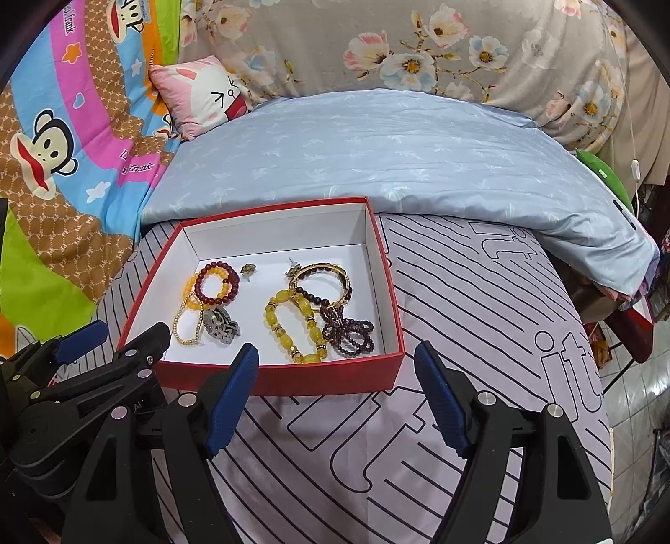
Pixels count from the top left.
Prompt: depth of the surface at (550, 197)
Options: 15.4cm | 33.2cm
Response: 33.2cm

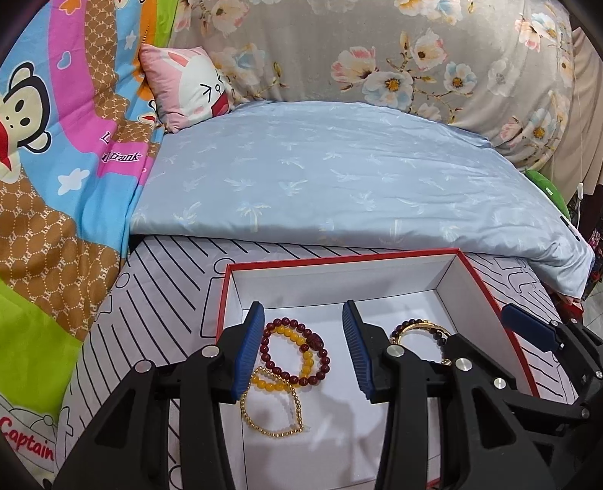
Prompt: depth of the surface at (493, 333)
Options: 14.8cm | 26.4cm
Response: 14.8cm

